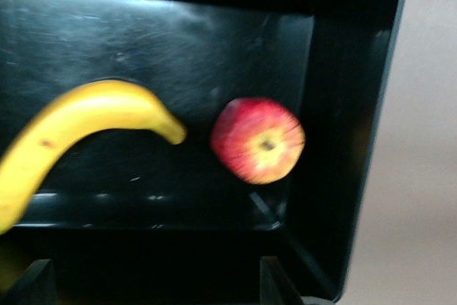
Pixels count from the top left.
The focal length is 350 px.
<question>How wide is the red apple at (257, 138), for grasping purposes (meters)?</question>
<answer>Around 0.071 m.</answer>
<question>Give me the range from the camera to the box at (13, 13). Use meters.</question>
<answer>Around 0.278 m.</answer>
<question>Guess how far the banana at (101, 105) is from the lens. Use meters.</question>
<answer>Around 0.269 m.</answer>
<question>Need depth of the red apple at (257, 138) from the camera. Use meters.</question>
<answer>Around 0.263 m.</answer>
